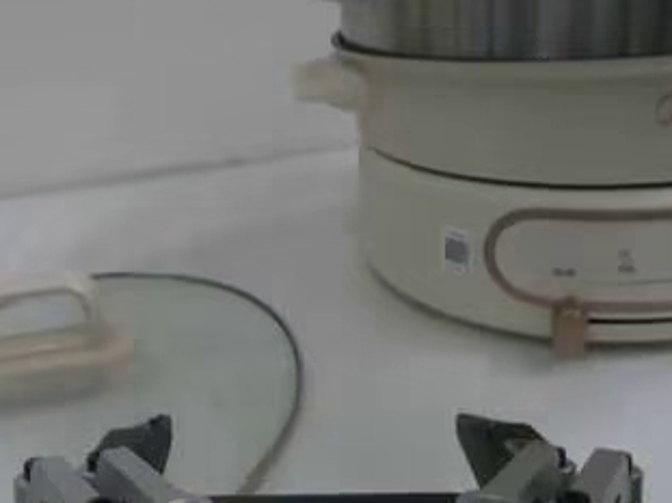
**Question:** Which one is more in the foreground, pixel x=649, y=212 or pixel x=29, y=93?
**Answer:** Pixel x=649, y=212

**Question:** What's the range from the camera to pixel x=444, y=33 in centimeters?
**Answer:** Approximately 33.7 centimetres

**Question:** From where this photo was taken, how far away is pixel x=204, y=24 in centimeters?
**Answer:** Approximately 67.6 centimetres

**Question:** How far is it from pixel x=29, y=93 over to pixel x=649, y=212 in centimeters?
**Answer:** Approximately 56.8 centimetres

**Question:** Given 20 centimetres, is pixel x=364, y=385 nearer the camera than that? Answer yes or no.
**Answer:** No

**Question:** Between pixel x=275, y=473 and pixel x=143, y=65, which is nearer the lens?
**Answer:** Pixel x=275, y=473

